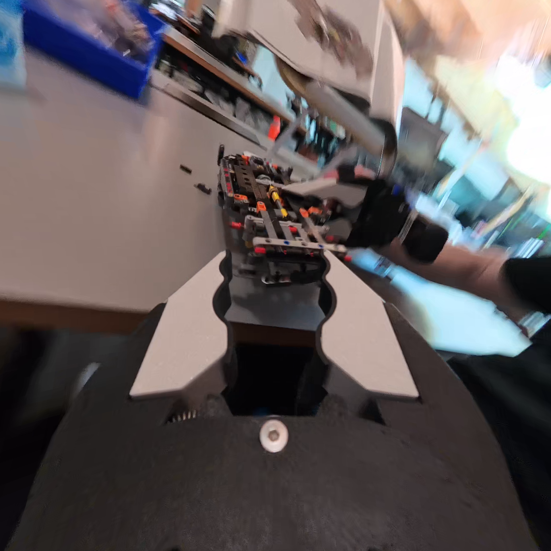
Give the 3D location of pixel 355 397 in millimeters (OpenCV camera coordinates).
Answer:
(22, 33, 64)

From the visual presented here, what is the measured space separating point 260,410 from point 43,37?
1.877ft

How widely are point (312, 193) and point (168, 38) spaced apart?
1.75 m

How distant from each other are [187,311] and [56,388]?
0.88 meters

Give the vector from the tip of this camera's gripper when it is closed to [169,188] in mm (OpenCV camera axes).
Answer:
(-127, -89, 125)

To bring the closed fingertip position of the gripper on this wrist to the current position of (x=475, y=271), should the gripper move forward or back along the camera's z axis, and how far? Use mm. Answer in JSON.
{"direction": "forward", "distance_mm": 231}

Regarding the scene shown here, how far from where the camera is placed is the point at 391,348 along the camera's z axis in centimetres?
7.3

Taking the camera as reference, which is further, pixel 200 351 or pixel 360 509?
pixel 200 351

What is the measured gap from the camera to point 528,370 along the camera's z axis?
0.714ft

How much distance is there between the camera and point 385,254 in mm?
408

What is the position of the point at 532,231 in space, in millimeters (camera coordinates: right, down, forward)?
(5044, -869, 4533)

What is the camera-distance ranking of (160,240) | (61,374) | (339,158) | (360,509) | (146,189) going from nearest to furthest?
(360,509) < (160,240) < (146,189) < (339,158) < (61,374)

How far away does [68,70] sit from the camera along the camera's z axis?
348 mm

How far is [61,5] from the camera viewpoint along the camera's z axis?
33.9 cm

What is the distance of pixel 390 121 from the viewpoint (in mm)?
416

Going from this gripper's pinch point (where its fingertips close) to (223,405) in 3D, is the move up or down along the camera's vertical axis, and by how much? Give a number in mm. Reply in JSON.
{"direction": "down", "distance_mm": 48}

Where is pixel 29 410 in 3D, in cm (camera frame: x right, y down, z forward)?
(-64.6, 35.5, 60.8)

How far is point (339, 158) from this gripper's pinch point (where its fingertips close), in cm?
45.7

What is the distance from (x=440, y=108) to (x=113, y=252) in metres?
7.05

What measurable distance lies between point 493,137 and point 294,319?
22.995ft

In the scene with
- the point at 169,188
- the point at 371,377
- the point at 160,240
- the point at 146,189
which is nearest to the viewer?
the point at 371,377

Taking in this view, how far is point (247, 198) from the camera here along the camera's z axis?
0.797ft

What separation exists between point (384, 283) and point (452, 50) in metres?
6.50

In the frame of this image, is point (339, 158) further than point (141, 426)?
Yes

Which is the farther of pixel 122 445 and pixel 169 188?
pixel 169 188

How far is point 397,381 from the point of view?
0.06m

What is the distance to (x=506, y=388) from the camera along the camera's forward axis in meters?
0.22
